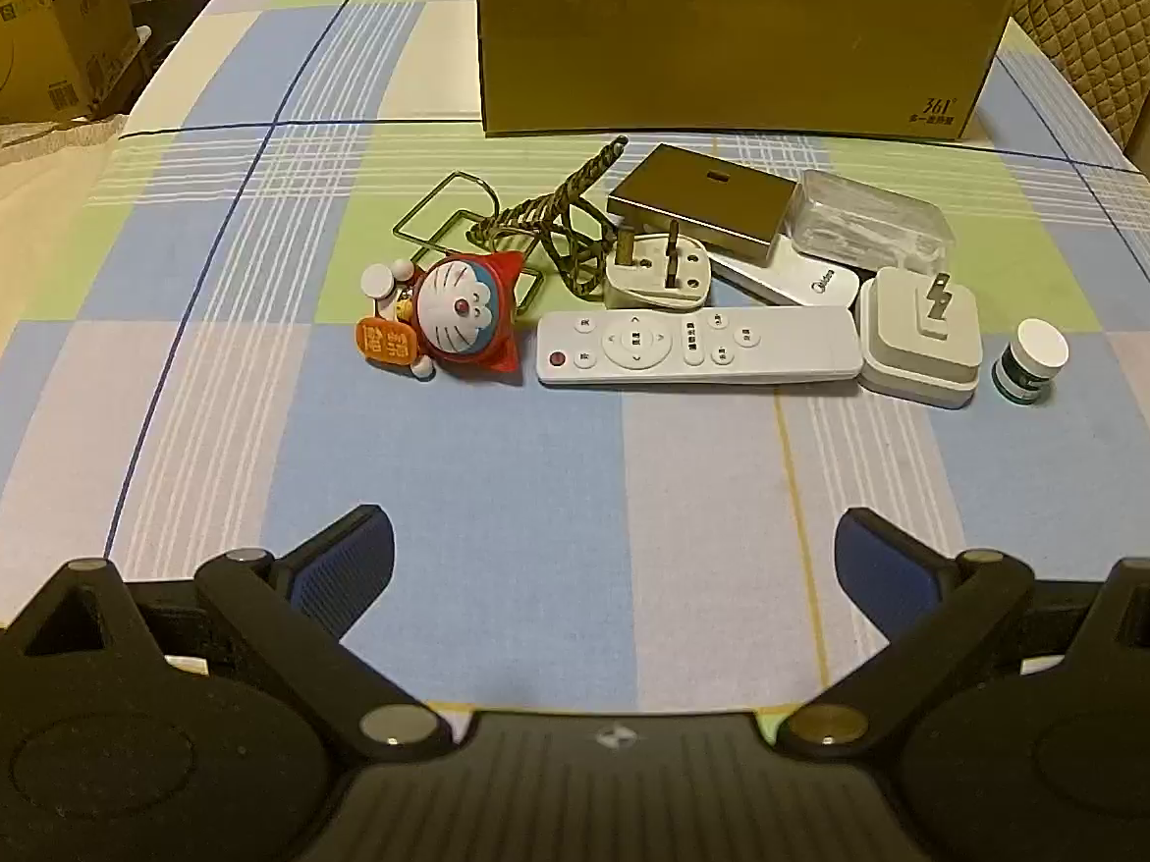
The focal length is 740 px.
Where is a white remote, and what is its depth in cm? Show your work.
Position in the image: (711, 345)
Opposite edges: (536, 348), (859, 344)
Span in the image = √((859 - 536)² + (348 - 344)²) = 323 px
Real span ≈ 14.7 cm
Distance from the camera = focal length · real span / span in the image = 740 · 14.7 / 323 = 33.7 cm
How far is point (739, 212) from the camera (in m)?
0.372
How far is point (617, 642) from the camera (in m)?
0.255
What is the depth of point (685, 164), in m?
0.412
